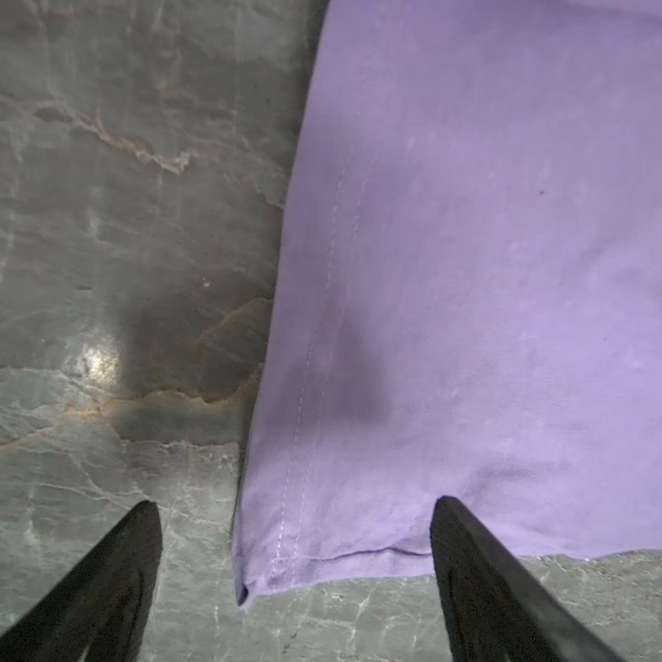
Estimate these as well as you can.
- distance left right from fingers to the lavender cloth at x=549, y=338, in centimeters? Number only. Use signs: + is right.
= 8.3
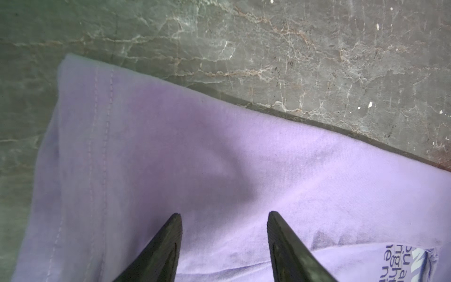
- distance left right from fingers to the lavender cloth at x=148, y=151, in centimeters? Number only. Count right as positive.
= -4.4
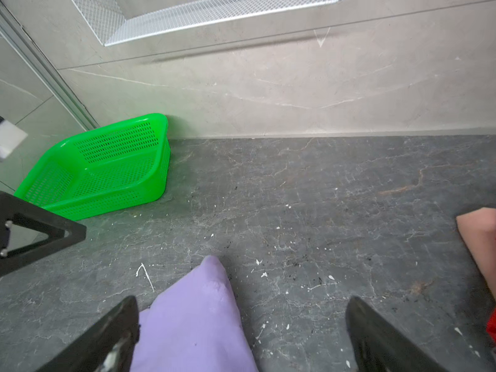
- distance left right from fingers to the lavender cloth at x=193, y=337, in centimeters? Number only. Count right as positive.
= -6.6
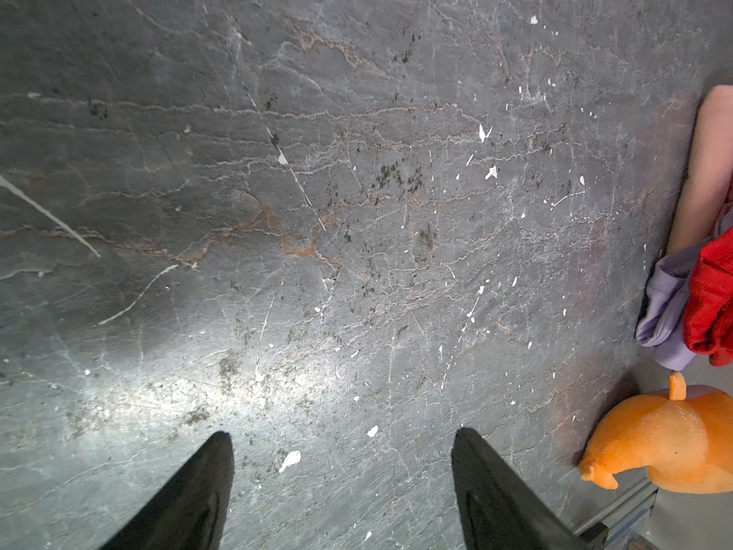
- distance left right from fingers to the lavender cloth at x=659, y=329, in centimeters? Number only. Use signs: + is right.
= 34.9
